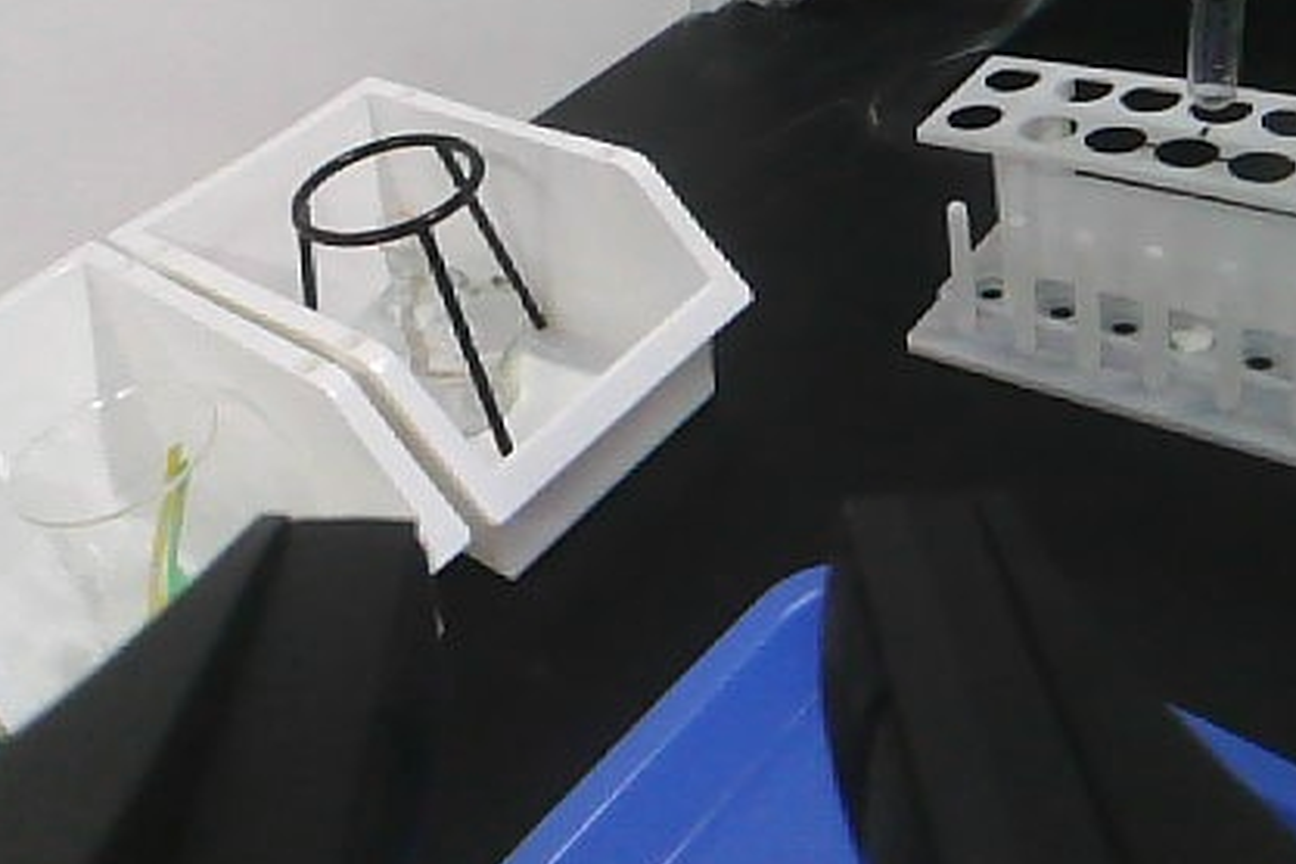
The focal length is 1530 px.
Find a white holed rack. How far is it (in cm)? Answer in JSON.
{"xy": [1207, 275], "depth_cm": 58.2}
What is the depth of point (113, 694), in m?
0.092
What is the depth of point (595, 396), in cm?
59.0
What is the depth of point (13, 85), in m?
0.696
